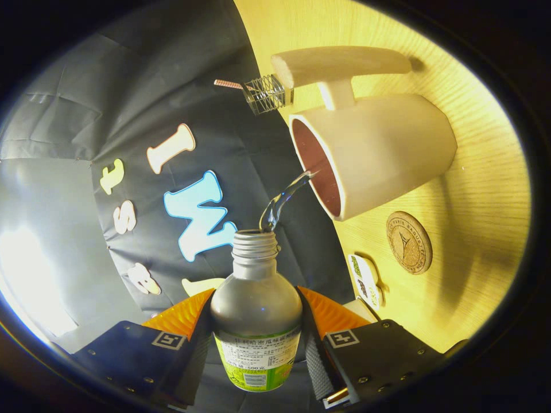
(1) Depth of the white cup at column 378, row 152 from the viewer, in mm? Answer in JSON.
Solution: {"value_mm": 86}
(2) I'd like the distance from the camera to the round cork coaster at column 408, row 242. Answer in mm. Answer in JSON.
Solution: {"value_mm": 173}
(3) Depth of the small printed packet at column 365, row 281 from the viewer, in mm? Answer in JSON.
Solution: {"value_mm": 333}
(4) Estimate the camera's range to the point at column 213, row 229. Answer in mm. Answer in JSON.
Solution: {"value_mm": 685}
